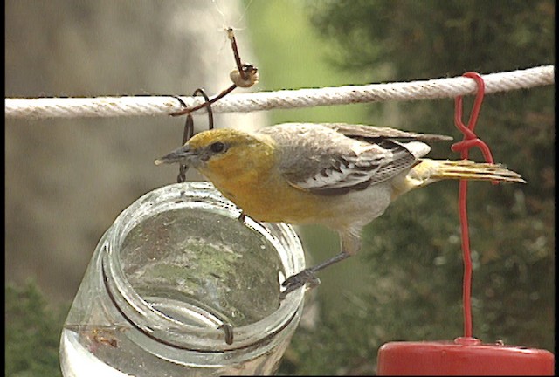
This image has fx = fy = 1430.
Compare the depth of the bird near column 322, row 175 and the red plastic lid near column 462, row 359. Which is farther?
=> The bird.
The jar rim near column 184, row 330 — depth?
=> Approx. 25.4 inches.
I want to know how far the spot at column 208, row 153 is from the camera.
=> Approx. 26.3 inches.
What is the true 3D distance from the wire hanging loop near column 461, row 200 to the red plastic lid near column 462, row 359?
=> Approx. 4.2 inches.
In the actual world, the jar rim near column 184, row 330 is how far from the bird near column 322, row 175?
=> Approx. 4.6 inches.
